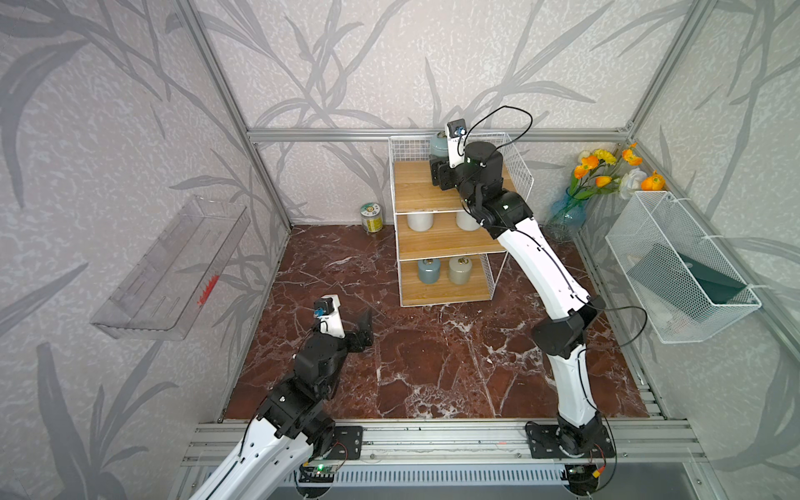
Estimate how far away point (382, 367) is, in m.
0.873
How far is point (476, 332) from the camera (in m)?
0.941
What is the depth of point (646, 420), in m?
0.799
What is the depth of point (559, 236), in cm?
116.8
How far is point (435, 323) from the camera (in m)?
0.959
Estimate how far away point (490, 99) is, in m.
0.904
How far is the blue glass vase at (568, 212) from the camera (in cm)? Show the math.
Edge pixels: (553, 205), (583, 220)
True size: about 11.6 cm
Size in the image = sqrt((583 - 553)^2 + (220 - 205)^2) = 34 px
Focal length: about 310 px
Depth = focal length * true size / size in the image = 310 * 11.6 / 34 = 105.8 cm
